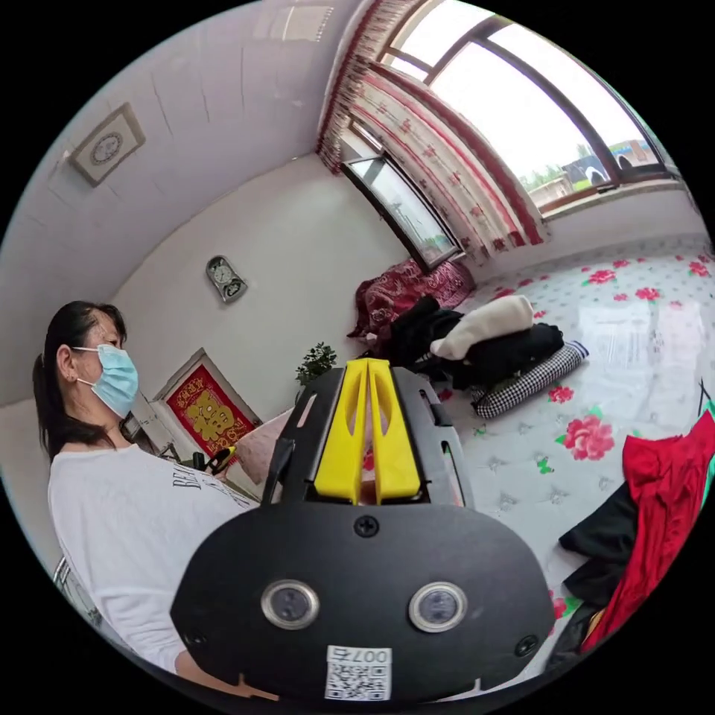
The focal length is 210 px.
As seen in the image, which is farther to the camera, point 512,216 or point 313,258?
point 313,258

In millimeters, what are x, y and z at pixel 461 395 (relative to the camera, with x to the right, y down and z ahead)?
(453, 135, 854)

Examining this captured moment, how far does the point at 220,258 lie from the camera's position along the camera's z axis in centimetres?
176.1

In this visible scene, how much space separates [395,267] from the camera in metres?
2.047

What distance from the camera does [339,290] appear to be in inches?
84.12

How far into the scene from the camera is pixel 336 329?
7.116 feet

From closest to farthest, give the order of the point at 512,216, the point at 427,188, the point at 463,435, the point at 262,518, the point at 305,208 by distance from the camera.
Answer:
the point at 262,518, the point at 463,435, the point at 512,216, the point at 427,188, the point at 305,208

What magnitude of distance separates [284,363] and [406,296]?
1.374 meters

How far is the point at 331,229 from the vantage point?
204.1 cm

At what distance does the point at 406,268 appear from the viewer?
1.942 m

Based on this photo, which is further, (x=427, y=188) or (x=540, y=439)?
(x=427, y=188)

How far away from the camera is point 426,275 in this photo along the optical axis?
1894mm

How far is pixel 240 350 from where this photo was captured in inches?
77.04

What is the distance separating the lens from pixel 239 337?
1945 millimetres

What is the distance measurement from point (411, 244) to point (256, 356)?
1894 millimetres

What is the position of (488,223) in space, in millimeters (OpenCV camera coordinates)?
(1083, -1178, 1312)

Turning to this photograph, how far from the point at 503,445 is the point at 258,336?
2.142m

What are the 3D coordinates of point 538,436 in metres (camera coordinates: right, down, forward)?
(0.518, 0.208, 0.451)

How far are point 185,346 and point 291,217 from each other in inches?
72.38

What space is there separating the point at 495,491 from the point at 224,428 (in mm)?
2533

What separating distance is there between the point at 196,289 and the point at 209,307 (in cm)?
27.4

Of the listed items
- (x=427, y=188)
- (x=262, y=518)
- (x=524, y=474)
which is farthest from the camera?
(x=427, y=188)

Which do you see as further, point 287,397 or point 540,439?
point 287,397
